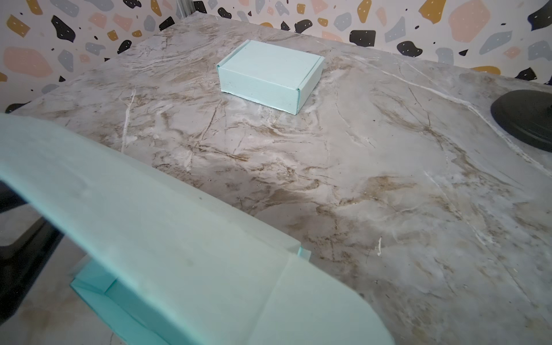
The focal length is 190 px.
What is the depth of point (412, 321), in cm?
16.3
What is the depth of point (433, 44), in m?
0.393
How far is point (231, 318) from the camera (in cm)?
6.5
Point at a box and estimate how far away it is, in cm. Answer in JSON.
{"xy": [271, 74], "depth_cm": 30.5}
